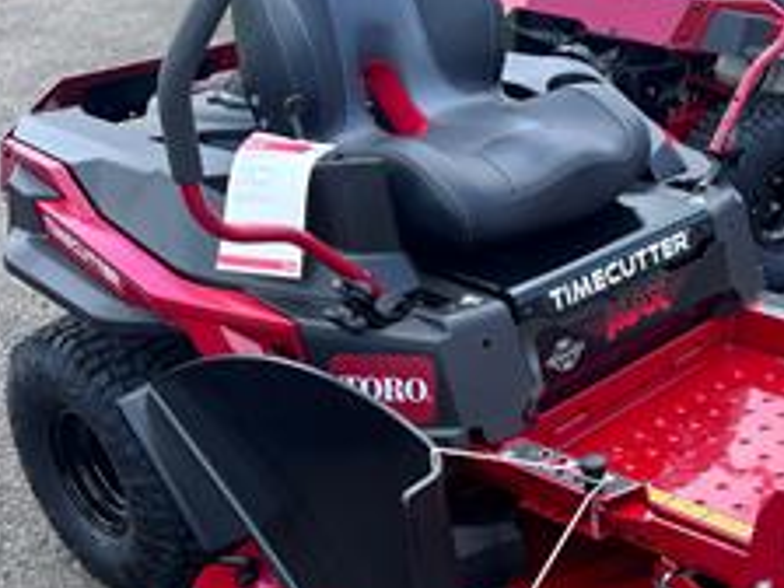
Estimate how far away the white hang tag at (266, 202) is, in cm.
273.4
